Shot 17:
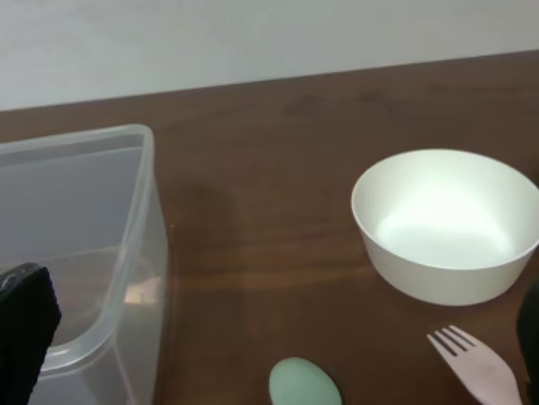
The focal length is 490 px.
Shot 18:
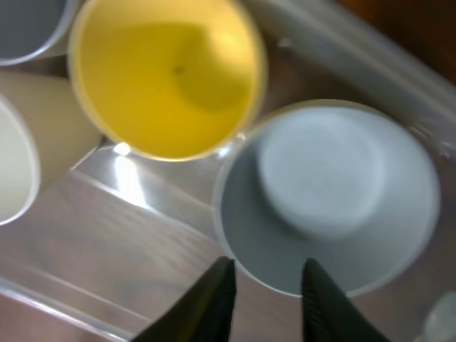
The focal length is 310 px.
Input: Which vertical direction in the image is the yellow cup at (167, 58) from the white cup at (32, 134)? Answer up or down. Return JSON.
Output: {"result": "up"}
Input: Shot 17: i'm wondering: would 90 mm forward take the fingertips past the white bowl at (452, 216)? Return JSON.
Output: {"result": false}
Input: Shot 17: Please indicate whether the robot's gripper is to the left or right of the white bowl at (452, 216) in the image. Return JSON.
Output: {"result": "left"}
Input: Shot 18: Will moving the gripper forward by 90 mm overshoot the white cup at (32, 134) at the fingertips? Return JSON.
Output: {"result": true}
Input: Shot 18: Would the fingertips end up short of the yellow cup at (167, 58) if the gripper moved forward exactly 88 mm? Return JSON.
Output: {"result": true}
